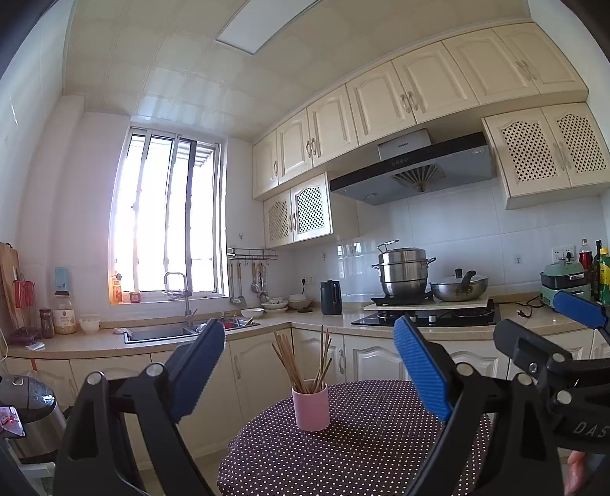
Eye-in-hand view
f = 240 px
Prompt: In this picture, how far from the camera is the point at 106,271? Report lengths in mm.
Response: Approximately 1146 millimetres

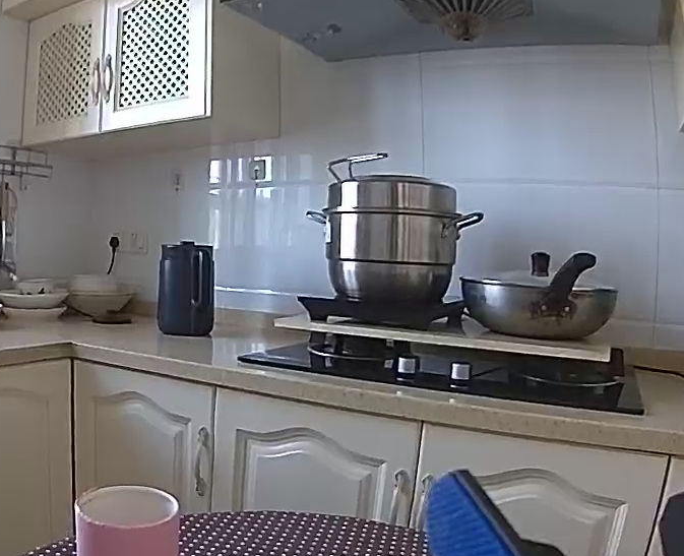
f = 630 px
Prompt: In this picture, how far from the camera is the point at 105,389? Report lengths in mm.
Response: Approximately 1283 millimetres

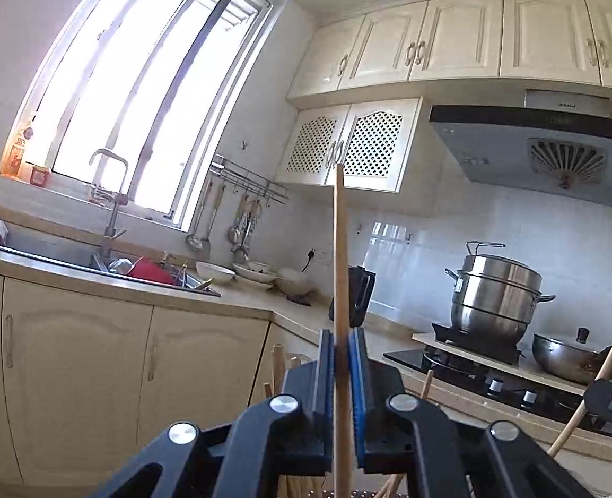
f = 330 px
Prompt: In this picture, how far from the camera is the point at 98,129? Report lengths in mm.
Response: Approximately 1142 millimetres

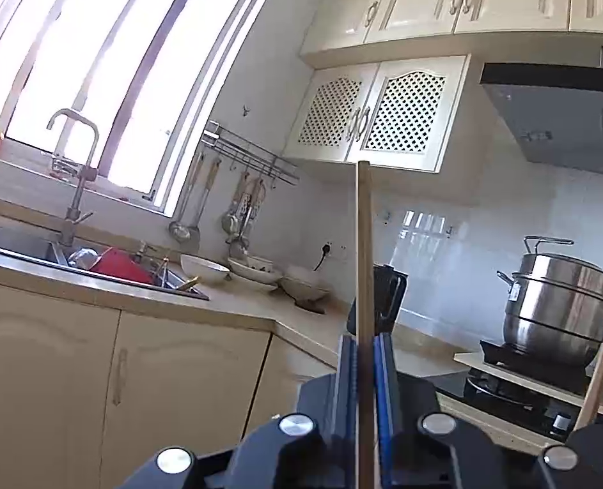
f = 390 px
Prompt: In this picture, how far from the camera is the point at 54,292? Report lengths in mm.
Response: Approximately 662 millimetres

